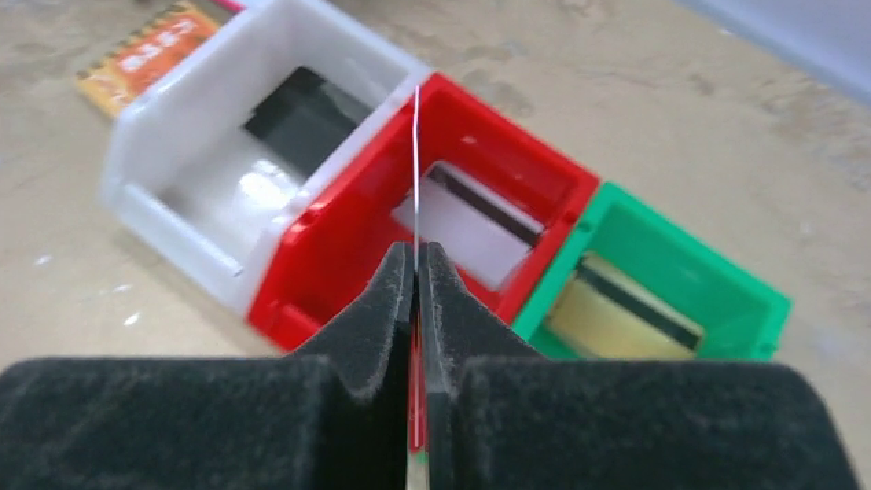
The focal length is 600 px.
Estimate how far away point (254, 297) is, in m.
0.327
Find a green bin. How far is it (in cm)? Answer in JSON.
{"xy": [627, 234], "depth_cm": 35.0}
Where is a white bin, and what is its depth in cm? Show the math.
Position in the image: (202, 192)
Edges: (156, 249), (338, 11)
Apparent span = sqrt((338 - 156)**2 + (249 - 11)**2) = 300 px
Physical span ~ 18.2 cm
Depth = focal length * physical span / apparent span = 600 * 18.2 / 300 = 36.4 cm
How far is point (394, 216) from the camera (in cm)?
39.9
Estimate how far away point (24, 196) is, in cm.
38.5
